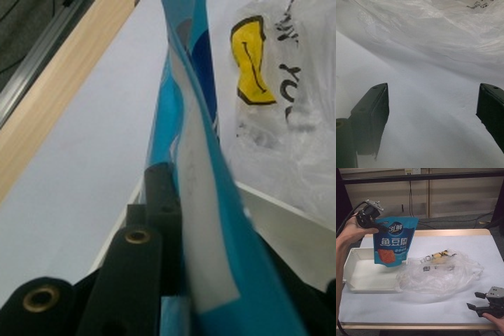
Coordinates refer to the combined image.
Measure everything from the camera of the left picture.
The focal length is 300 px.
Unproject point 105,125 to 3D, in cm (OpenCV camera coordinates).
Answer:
(-7.9, -5.4, 37.7)

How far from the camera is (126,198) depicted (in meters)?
0.34

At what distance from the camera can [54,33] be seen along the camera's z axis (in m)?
1.28

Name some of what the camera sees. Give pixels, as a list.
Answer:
- pouch (195, 174)

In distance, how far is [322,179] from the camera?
23.5 cm

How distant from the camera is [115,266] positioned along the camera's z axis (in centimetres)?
6.2

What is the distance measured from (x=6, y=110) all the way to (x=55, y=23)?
0.45 meters

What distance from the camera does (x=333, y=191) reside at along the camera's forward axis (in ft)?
0.75

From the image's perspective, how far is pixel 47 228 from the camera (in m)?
0.34

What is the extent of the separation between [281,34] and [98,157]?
236 mm

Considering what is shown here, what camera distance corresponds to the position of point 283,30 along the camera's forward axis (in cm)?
31.4

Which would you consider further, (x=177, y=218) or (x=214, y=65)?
(x=214, y=65)

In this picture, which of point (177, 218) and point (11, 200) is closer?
point (177, 218)

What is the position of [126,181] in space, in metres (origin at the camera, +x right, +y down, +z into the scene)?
(-0.049, 0.016, 0.351)

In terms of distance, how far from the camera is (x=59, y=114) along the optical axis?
1.328ft

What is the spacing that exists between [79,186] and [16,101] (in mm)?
1002

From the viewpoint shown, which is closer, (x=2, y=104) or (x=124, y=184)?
(x=124, y=184)

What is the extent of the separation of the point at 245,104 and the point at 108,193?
7.30 inches
